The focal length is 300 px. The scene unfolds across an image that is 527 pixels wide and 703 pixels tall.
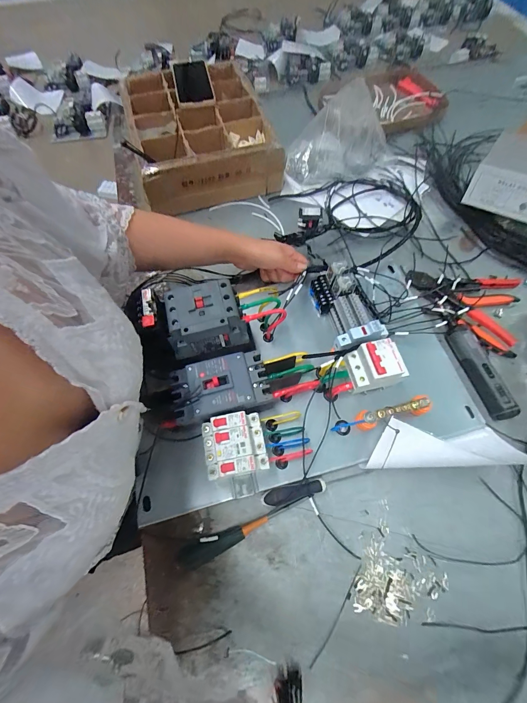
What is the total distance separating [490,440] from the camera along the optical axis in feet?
1.415

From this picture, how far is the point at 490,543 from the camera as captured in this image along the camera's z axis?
1.270 feet

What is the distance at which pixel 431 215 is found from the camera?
621 mm

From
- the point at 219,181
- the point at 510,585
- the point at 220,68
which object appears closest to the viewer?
the point at 510,585

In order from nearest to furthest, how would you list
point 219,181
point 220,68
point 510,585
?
1. point 510,585
2. point 219,181
3. point 220,68

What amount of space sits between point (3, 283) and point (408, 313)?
1.701 feet

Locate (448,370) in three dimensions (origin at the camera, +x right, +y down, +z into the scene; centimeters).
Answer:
(29.7, 3.0, 48.2)

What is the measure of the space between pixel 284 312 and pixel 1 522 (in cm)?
35.7

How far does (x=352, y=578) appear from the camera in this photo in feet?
1.236

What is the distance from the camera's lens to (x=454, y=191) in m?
0.631

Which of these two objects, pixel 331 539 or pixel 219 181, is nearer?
pixel 331 539

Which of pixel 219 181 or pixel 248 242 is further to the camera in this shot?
pixel 219 181

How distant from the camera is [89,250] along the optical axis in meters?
0.303

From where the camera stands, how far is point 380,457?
0.406 metres

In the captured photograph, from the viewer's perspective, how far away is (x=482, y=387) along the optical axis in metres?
0.461

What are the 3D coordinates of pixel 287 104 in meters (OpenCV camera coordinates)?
(0.062, -0.642, 0.780)

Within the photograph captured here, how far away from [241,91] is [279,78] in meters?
1.629

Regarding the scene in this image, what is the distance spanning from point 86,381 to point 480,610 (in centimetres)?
50.2

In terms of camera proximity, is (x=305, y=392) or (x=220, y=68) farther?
(x=220, y=68)

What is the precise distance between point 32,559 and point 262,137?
0.721 meters

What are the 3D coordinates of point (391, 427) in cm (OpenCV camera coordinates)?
(17.4, 10.4, 40.8)

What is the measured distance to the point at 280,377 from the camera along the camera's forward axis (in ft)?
1.435

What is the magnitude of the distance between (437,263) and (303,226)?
0.265 m
